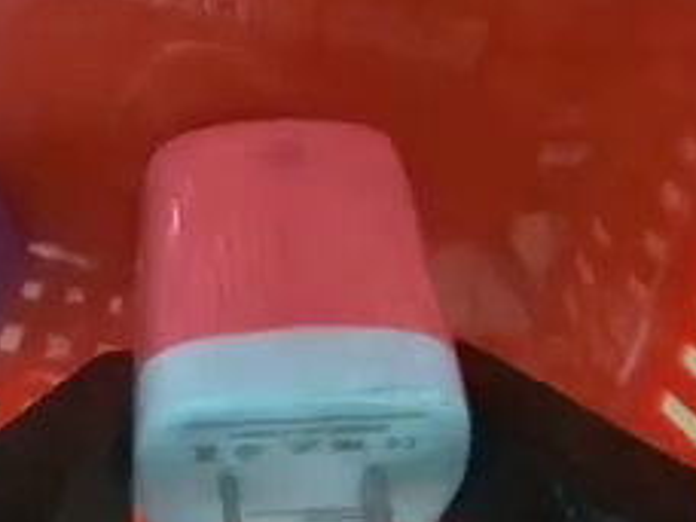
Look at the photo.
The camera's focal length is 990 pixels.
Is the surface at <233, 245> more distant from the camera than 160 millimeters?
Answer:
No.
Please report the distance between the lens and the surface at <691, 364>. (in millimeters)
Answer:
138 millimeters.
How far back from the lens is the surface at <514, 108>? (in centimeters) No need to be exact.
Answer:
13 centimeters.
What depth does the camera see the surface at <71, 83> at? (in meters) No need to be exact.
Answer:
0.12 meters.
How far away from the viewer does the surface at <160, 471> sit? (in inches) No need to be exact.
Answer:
3 inches.
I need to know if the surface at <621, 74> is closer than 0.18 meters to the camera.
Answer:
Yes.
